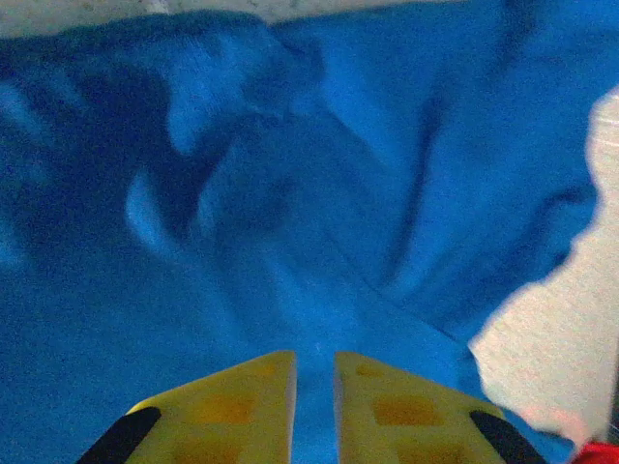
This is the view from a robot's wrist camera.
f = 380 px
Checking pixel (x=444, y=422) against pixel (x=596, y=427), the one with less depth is pixel (x=444, y=422).
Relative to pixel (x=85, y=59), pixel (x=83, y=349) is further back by 1.1 in.
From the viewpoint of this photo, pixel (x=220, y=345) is 5.3 in away.
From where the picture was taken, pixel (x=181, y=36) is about 3.6 in away.
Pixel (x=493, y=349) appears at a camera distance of 9.9 in.
